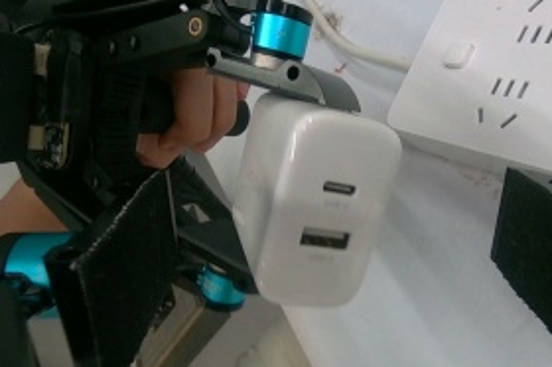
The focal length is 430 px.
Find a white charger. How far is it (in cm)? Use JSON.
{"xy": [320, 164], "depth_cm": 9.4}
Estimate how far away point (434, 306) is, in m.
0.21
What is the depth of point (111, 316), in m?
0.08
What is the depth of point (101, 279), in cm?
7.6
